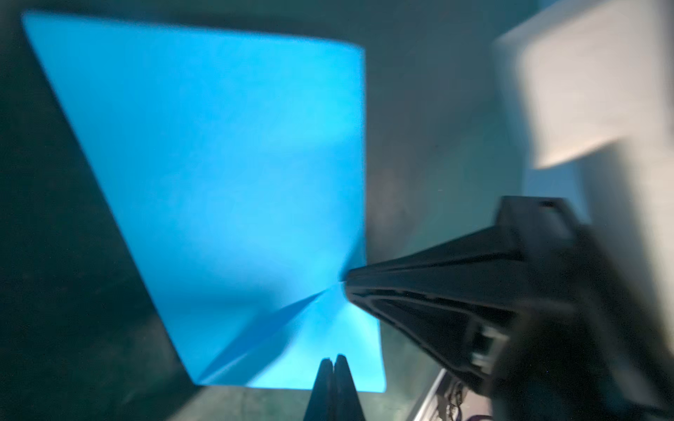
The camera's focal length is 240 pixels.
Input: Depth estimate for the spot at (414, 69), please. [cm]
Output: 14.5 cm.
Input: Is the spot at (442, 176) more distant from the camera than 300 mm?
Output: No.
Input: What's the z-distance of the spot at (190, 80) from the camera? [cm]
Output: 6.6 cm.
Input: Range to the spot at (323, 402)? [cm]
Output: 6.8 cm.
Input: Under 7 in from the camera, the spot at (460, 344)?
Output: Yes.
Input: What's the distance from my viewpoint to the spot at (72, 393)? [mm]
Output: 66 mm.
